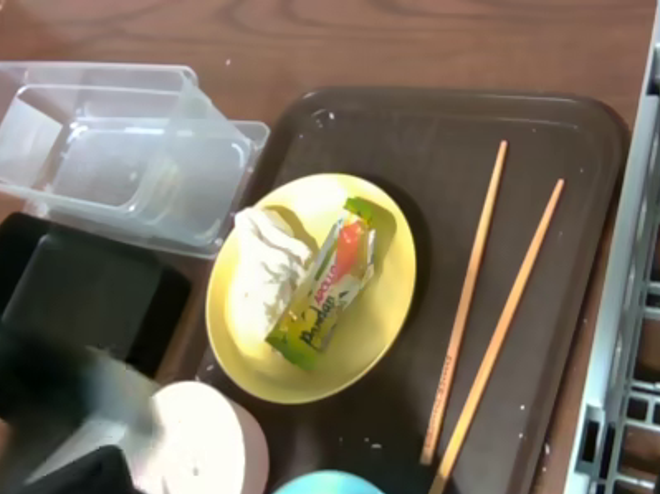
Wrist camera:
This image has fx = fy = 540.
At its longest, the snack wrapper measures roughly five inches.
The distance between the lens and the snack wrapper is sixteen inches.
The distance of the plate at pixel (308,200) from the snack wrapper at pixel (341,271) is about three inches.
